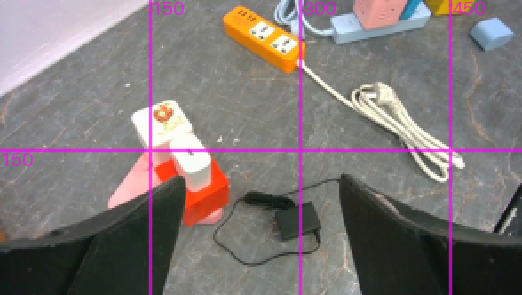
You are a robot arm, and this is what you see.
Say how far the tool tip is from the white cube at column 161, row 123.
20.6 cm
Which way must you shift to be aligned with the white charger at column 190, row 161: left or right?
Left
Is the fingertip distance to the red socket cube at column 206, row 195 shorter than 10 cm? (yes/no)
No
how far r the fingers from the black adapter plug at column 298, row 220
18.8 cm
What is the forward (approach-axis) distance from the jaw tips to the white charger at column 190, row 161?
6.4 cm
